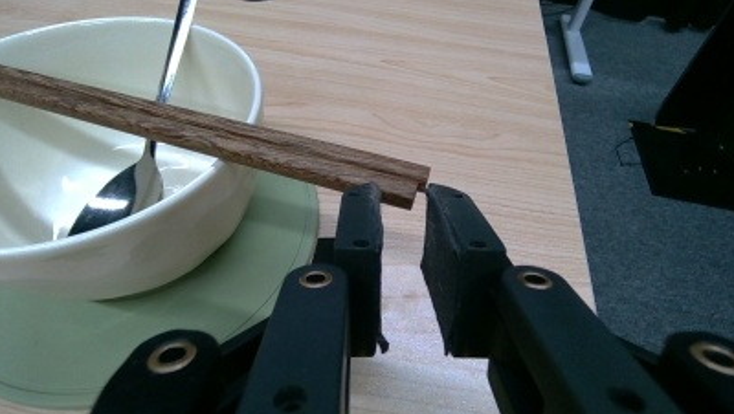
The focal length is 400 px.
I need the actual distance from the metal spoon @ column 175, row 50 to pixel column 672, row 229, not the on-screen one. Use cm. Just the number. 120.1
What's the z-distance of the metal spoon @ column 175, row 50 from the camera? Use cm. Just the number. 16.5
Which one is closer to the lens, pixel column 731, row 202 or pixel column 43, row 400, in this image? pixel column 43, row 400
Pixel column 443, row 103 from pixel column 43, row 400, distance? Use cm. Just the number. 23.9
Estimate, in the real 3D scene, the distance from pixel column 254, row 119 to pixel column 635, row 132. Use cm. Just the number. 140.6
